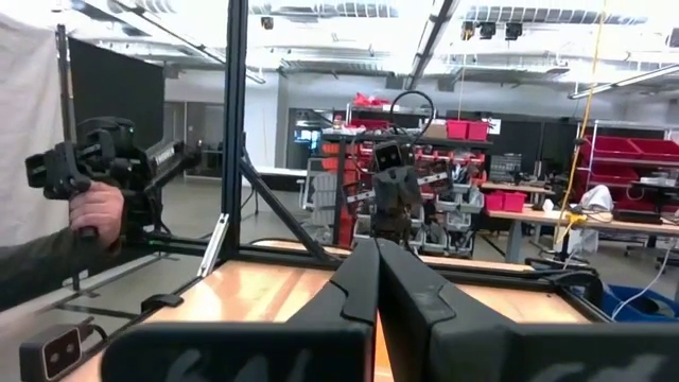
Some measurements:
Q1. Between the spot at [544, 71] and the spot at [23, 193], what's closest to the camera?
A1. The spot at [23, 193] is closer to the camera.

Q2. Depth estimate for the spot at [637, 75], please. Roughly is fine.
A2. Roughly 4.2 m from the viewpoint.

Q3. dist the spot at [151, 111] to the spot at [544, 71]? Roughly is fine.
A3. Around 4.6 m, point to point.

